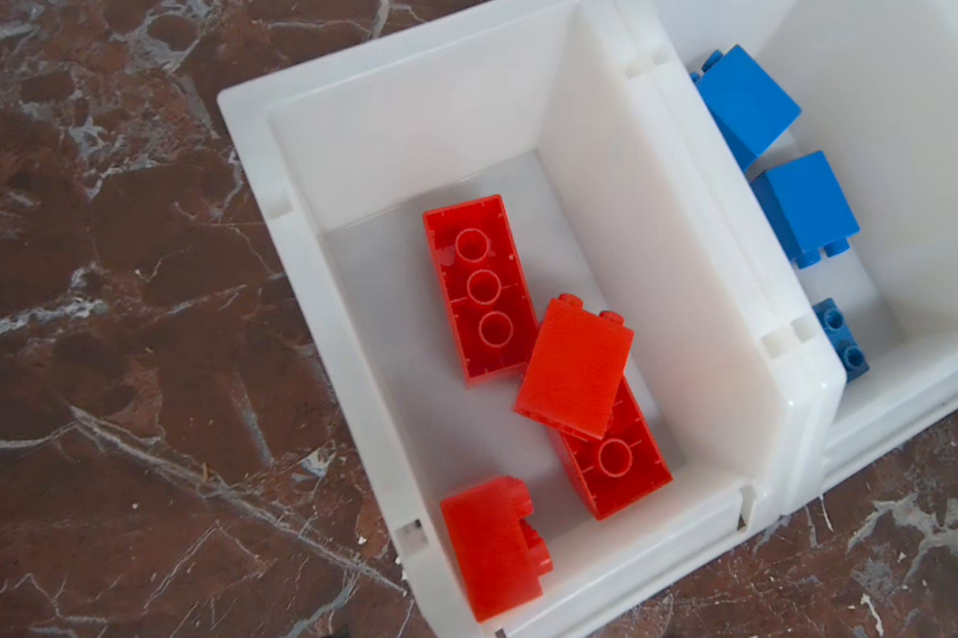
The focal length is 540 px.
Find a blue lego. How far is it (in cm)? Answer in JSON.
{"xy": [751, 106], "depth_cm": 21.9}
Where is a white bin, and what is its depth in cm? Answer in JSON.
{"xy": [503, 99], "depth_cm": 19.3}
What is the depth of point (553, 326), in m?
0.185
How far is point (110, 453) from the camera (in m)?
0.199
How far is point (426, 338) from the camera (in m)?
0.219
